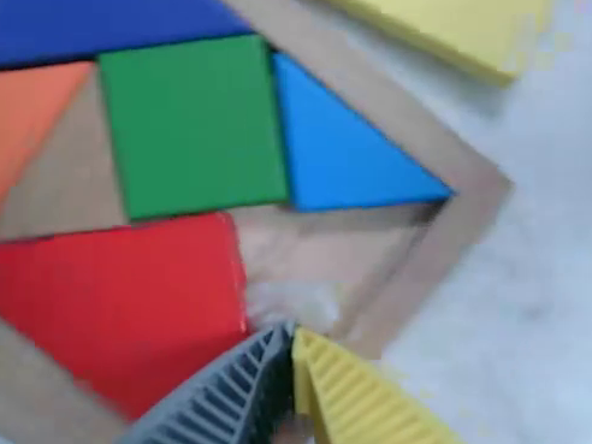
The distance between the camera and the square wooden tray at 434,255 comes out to 118 millimeters.
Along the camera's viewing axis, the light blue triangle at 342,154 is 117 millimeters out.
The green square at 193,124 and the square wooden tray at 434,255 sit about 59 millimeters from each other.
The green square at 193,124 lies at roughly 118 millimeters from the camera.
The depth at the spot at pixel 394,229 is 124 millimeters.
